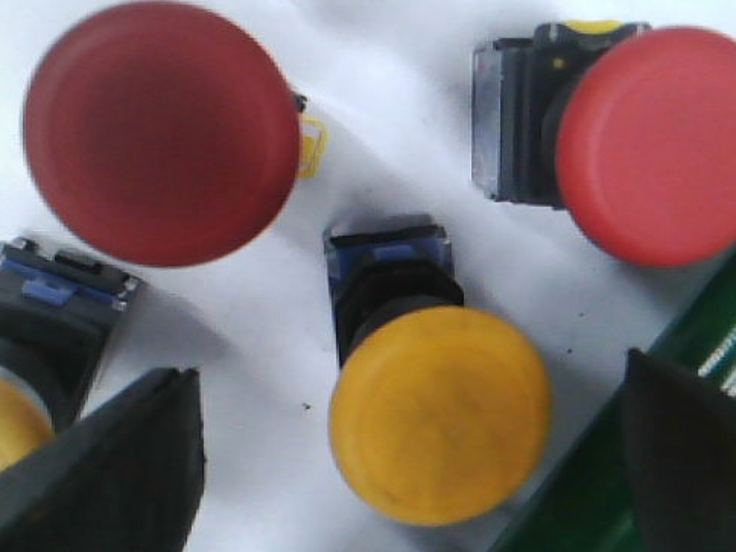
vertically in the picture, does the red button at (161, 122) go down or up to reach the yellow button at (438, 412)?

down

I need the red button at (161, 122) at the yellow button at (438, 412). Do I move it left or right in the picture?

right

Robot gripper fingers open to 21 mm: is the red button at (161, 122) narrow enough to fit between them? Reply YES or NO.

NO.

